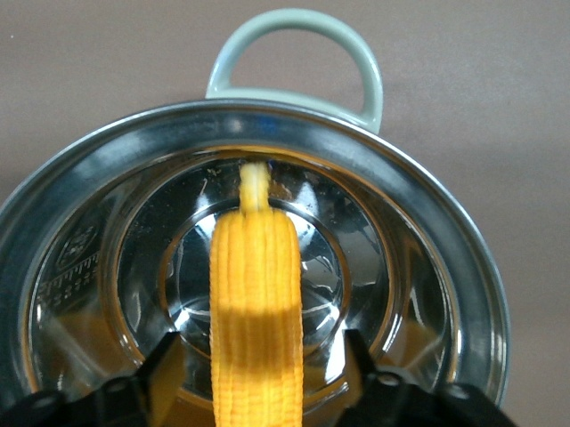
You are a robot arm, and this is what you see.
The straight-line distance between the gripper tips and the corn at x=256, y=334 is 0.6 centimeters.
